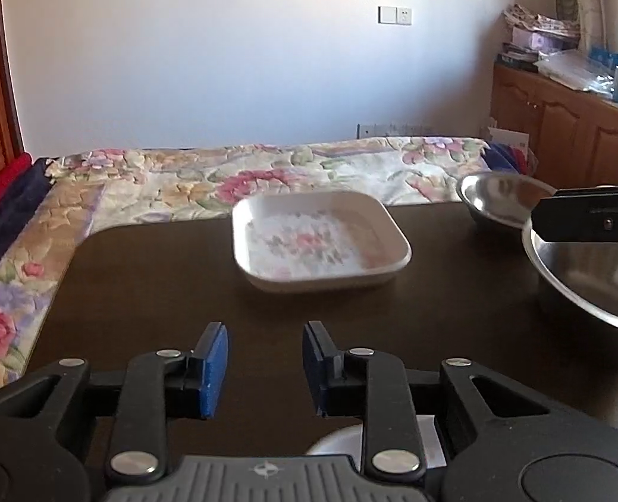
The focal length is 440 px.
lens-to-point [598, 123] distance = 1.406 m
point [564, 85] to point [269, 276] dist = 1.802 m
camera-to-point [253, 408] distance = 0.253 m
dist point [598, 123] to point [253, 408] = 1.736 m
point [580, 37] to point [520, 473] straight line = 2.315 m
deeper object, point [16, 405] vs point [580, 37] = point [580, 37]
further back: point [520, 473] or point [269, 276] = point [269, 276]
